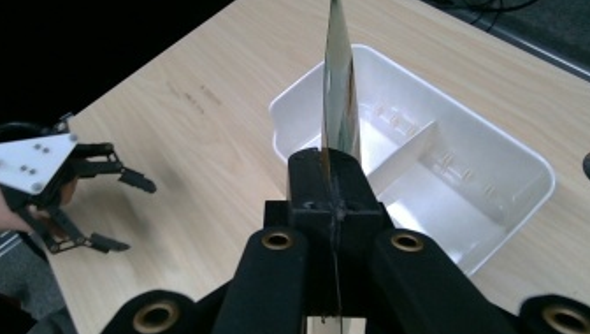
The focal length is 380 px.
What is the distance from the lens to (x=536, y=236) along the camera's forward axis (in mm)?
369

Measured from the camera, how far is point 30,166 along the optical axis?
310mm

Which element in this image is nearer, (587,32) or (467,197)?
(467,197)

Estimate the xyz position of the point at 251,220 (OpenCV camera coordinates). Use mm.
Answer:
(-49, 59, 429)

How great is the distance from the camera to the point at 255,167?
46.3 centimetres

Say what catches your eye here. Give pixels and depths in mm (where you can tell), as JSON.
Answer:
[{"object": "pouch", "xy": [338, 69]}, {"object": "bin", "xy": [487, 203], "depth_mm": 380}]

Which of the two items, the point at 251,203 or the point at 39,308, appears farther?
the point at 39,308

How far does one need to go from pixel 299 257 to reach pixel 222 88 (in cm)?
49.6

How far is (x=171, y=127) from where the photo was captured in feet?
1.702

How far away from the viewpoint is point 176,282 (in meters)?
0.414

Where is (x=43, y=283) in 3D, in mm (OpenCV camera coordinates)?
(-792, 367, 1178)

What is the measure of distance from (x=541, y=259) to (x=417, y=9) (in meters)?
0.358

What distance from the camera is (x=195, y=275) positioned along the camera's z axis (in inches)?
16.28

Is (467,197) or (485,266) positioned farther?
(467,197)

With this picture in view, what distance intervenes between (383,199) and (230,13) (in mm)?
400

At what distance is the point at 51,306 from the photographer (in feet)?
3.739

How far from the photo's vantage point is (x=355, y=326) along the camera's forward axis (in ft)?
1.188

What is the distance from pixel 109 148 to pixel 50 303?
3.357 feet
